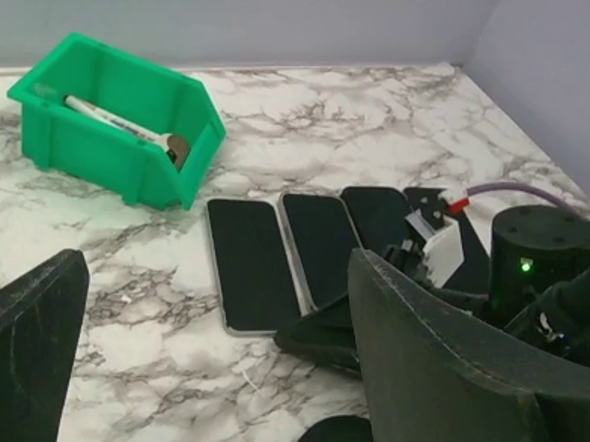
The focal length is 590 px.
**Question:** So which is further, point (237, 139) or point (255, 412)?
**Answer:** point (237, 139)

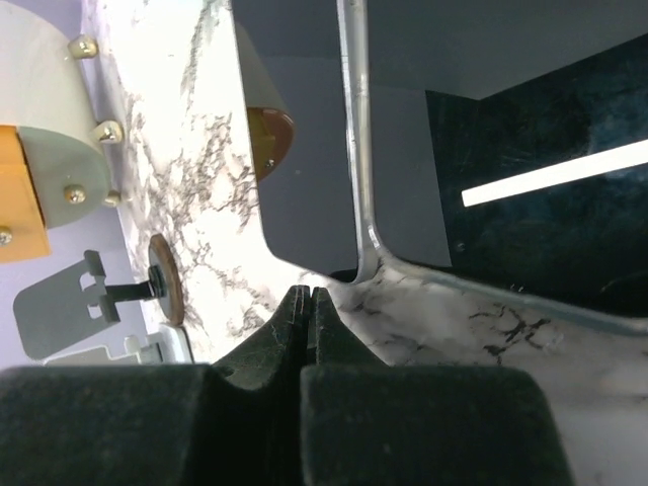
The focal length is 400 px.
**Question:** So which is further, point (575, 359) or point (143, 198)?
**Answer:** point (143, 198)

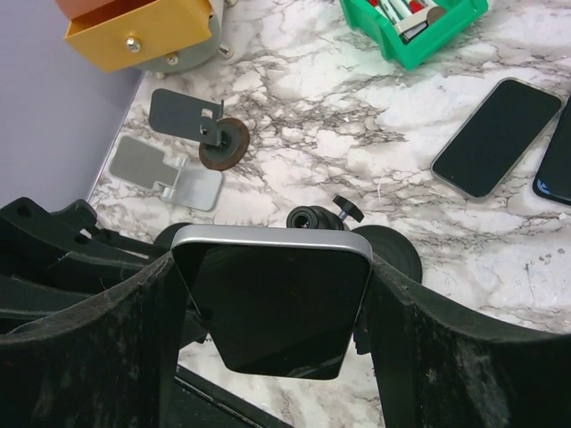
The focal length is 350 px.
**Question:** So which is further, point (492, 323) or point (227, 51)?
**Answer:** point (227, 51)

